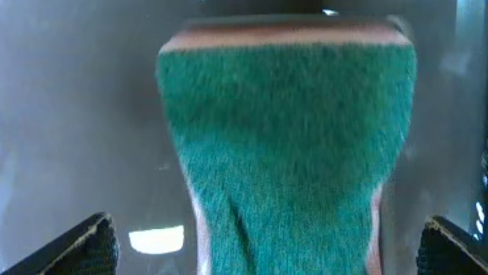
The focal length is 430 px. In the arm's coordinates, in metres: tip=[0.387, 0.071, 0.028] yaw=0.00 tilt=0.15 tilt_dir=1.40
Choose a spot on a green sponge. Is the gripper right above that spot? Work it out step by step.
Green sponge: at (288, 113)
Going straight down, the gripper lands at: (264, 228)
Gap right in the image ≈ 0.005 m
Gap up in the image ≈ 0.028 m
Image right, in the arm's axes = (cos(yaw), sin(yaw)) = (cos(0.00), sin(0.00)) = (1.000, 0.000)
Image up, in the arm's axes = (-sin(yaw), cos(yaw)) = (0.000, 1.000)
Move = gap right * image right + gap up * image up = 0.005 * (1.000, 0.000) + 0.028 * (0.000, 1.000) = (0.005, 0.028) m
Target = tip + move = (0.387, 0.071) + (0.005, 0.028) = (0.392, 0.099) m
Distance to move = sqrt(0.005^2 + 0.028^2) = 0.028 m
Lined up (within 0.02 m)? 0.028 >= 0.02, so no
